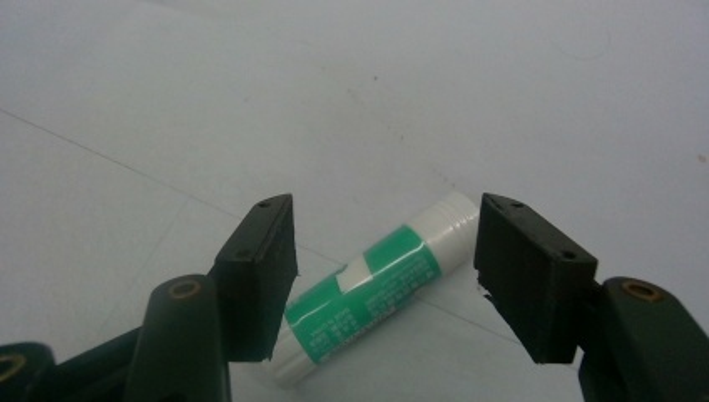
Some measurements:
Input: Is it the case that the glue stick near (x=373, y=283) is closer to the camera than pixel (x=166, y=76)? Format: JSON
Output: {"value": true}
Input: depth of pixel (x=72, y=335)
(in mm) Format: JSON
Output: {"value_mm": 156}
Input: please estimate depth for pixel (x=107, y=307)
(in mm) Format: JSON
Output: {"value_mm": 160}
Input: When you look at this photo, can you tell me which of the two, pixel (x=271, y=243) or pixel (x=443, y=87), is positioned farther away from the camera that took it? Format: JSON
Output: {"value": "pixel (x=443, y=87)"}
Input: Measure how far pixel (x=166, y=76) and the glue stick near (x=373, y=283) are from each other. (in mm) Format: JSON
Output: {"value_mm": 173}
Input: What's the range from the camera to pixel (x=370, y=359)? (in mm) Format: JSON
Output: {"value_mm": 146}
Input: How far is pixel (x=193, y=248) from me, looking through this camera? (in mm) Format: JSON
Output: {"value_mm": 168}
